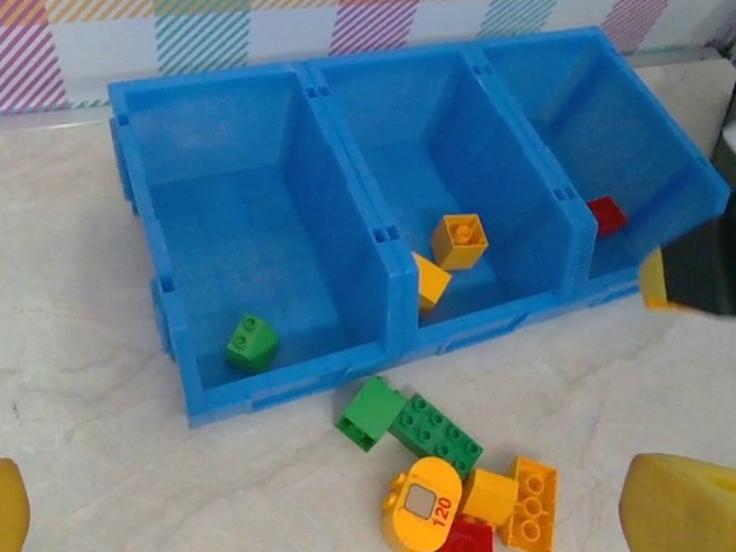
Which sideways error, right or left from the camera's view, does the red lego at column 468, row 549 have when the gripper is the reference? -> right
Annotating this image, I draw a line starting at the red lego at column 468, row 549 and ending at the gripper. Does it head right or left? -> left
If you sort the green brick at column 371, row 413 and the yellow brick at column 488, row 498 by x ascending, which is at index 0, the yellow brick at column 488, row 498 or the green brick at column 371, row 413? -> the green brick
If the two objects switched spots, which would shift left in the camera's view, the green brick at column 371, row 413 or the yellow brick at column 488, row 498? -> the yellow brick
